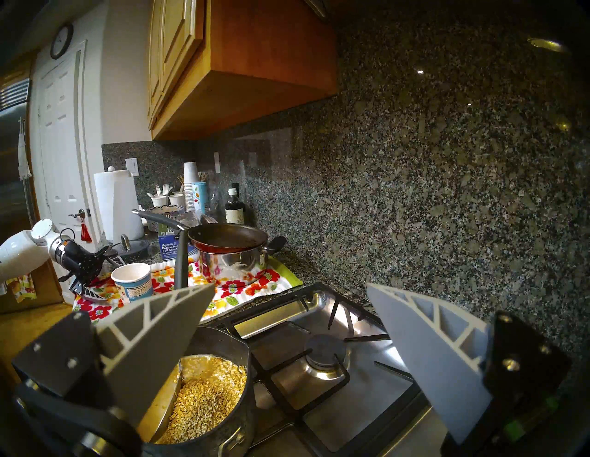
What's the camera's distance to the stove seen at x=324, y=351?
352 millimetres
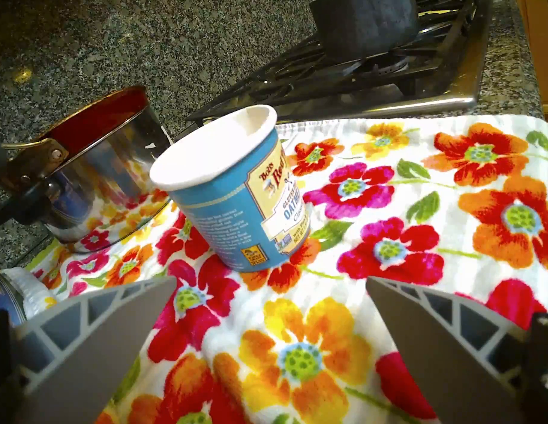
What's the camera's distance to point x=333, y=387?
117 millimetres
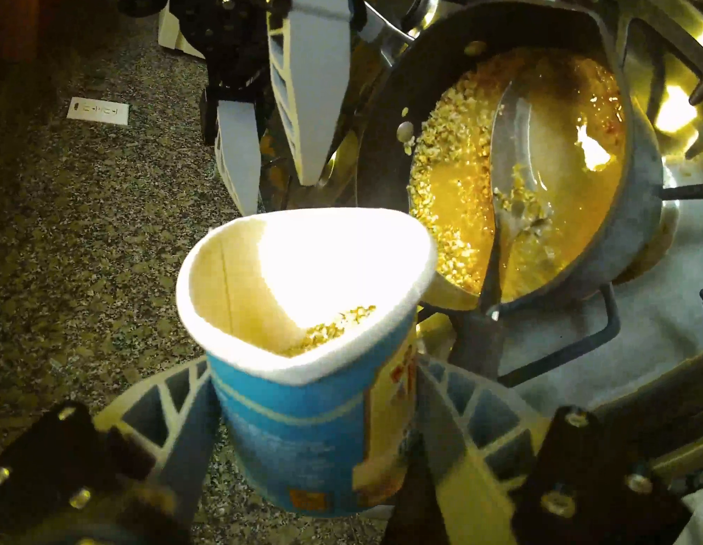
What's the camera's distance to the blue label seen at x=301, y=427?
73 millimetres
